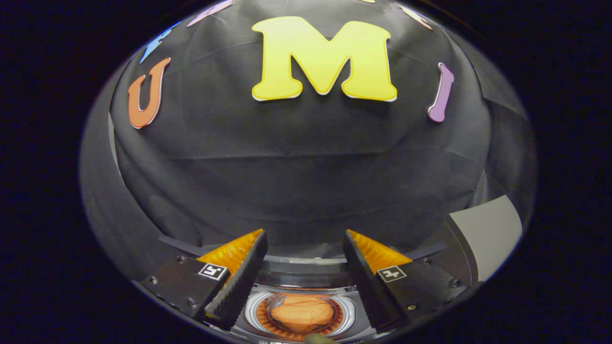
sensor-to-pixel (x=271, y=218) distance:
0.557 m
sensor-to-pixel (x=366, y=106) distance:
0.342 m
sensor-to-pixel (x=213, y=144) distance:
0.375 m
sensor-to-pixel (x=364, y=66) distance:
0.270 m
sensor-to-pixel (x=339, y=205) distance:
0.532 m
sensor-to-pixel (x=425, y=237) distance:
0.678 m
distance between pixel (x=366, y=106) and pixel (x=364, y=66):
0.126 m
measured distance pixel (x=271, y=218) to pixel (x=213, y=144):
0.370 m
